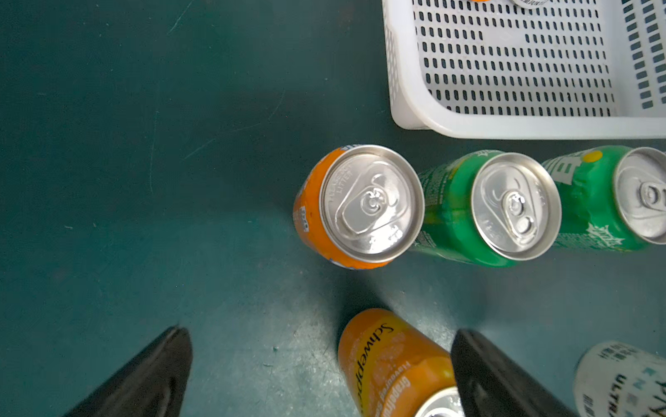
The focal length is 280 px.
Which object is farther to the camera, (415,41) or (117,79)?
(117,79)

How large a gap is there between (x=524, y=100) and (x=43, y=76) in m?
0.437

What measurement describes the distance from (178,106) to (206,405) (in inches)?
8.82

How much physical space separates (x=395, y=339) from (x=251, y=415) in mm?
135

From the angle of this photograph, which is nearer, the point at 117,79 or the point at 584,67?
the point at 117,79

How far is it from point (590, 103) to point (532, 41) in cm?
8.9

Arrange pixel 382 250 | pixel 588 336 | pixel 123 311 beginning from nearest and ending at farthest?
pixel 382 250
pixel 123 311
pixel 588 336

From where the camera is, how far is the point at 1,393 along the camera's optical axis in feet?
0.638

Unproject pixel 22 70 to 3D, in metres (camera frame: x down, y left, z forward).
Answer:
(-0.102, 0.247, 0.204)

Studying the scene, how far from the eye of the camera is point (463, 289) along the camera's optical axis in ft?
0.881

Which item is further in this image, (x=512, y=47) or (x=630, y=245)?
(x=512, y=47)

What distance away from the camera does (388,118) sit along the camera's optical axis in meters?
0.264

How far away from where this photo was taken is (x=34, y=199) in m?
0.203

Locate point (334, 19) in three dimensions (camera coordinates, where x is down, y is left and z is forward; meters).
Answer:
(-0.171, -0.001, 0.259)

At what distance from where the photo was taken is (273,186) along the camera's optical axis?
0.784 ft

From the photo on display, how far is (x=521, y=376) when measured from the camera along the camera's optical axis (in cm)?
7.5

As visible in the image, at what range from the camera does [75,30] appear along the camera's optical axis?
21.3 cm

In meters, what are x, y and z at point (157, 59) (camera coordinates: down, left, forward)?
(-0.119, 0.151, 0.225)

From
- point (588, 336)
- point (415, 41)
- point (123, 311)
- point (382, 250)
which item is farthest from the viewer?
point (588, 336)

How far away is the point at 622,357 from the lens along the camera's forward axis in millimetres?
204

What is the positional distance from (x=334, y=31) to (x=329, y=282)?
0.717 ft

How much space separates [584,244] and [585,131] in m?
0.069

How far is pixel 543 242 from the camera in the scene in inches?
6.12
